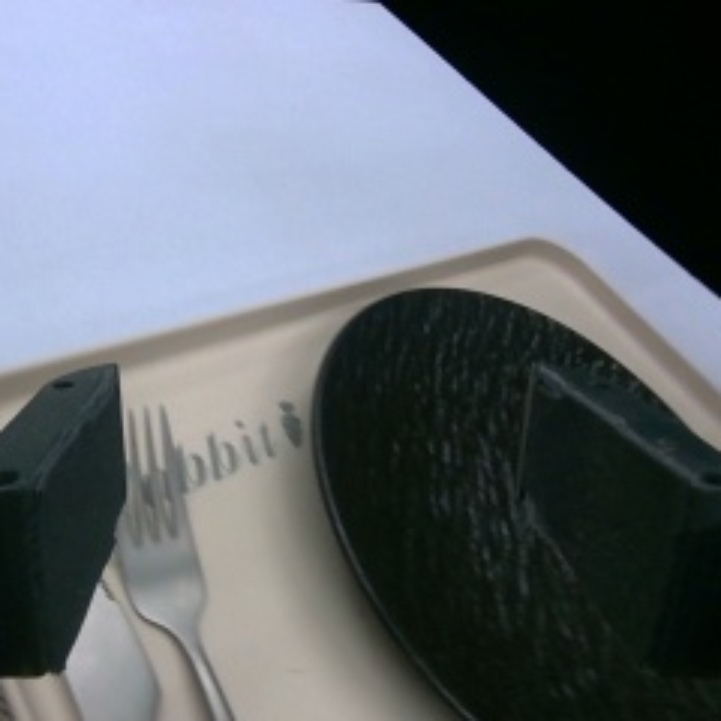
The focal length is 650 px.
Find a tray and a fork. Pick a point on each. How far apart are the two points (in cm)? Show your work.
Tray: at (304, 653), depth ≈ 19.8 cm
Fork: at (151, 533), depth ≈ 20.3 cm
Difference across the image ≈ 5.9 cm
Depth difference = 20.3 − 19.8 = 0.5 cm
Straight-line distance = √(difference across the image² + depth difference²) = √(5.9² + 0.5²) = 5.9 cm
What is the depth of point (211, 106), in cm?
39.0
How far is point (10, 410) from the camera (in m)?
0.211
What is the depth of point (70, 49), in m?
0.374
